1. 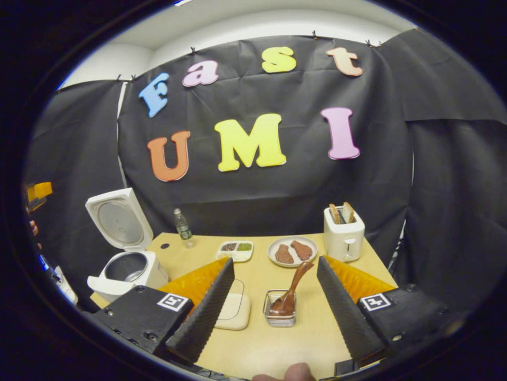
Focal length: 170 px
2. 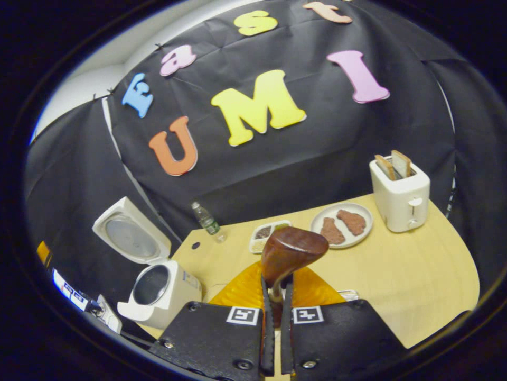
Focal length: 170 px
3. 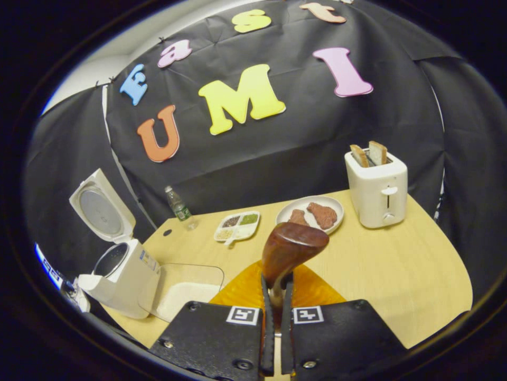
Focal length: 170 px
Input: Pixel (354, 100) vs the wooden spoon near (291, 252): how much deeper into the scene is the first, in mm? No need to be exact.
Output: 404 millimetres
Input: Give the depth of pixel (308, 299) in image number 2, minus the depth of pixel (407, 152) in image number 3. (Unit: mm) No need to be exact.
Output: -405 millimetres
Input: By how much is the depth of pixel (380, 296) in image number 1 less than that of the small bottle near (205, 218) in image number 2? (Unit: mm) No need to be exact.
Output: 643 millimetres
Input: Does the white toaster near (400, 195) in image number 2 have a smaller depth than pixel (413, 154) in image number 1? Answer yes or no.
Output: yes
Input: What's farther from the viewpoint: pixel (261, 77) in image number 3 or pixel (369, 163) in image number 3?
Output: pixel (261, 77) in image number 3
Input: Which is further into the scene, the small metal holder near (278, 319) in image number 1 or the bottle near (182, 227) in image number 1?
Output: the bottle
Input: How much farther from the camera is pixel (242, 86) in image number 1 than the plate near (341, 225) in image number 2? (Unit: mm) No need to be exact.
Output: 336 millimetres
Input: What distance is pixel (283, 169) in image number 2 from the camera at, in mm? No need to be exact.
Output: 718 millimetres
